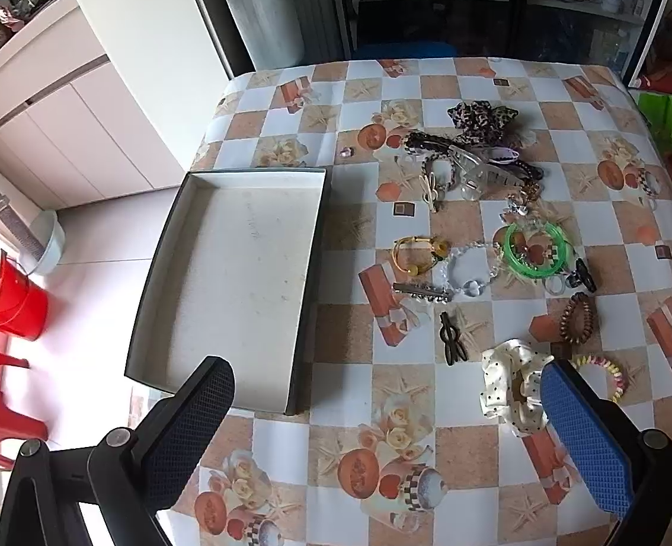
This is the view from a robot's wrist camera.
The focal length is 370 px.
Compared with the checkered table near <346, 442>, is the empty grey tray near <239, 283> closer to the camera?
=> No
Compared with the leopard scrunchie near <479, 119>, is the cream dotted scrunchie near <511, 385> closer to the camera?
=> Yes
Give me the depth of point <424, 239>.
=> Around 40.8 centimetres
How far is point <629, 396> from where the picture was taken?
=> Around 28.6 centimetres
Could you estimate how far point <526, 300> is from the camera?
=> Around 36.1 centimetres
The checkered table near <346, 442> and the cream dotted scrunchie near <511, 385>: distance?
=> Around 17.1 centimetres
